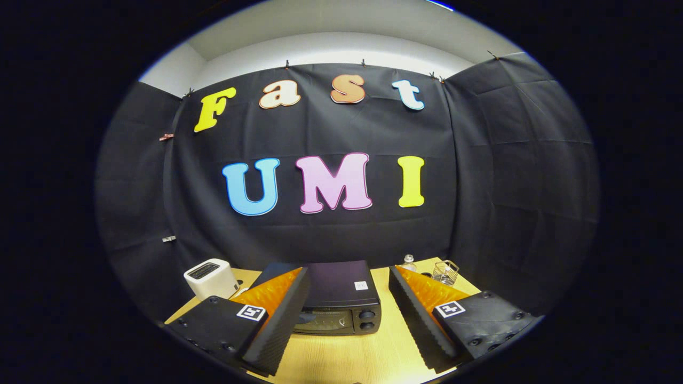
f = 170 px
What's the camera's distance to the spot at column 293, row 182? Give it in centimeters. I'd say 81.4 cm.
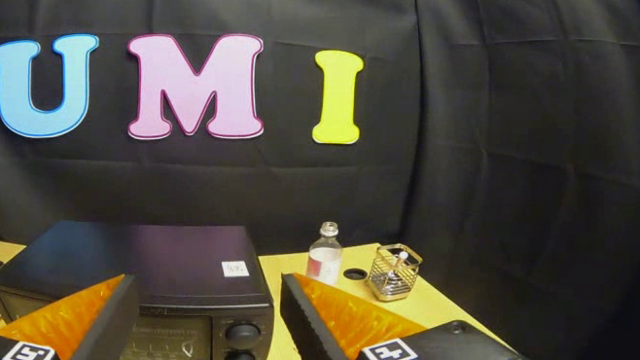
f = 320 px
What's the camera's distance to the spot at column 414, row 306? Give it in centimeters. I'd say 56.7 cm.
